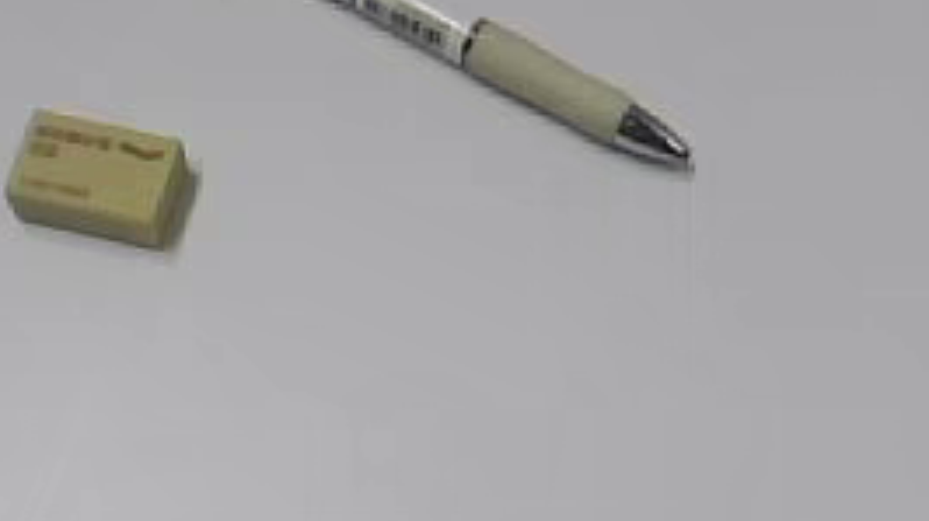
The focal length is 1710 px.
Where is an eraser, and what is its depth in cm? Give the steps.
Location: (89, 176)
Edge pixels: (16, 161), (183, 196)
Span in the image = √((183 - 16)² + (196 - 161)²) = 171 px
Physical span ≈ 3.4 cm
Distance = focal length × physical span / span in the image = 1710 × 3.4 / 171 = 34.0 cm
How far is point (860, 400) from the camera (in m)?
0.353
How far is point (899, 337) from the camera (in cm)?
35.9
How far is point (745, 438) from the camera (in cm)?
34.9
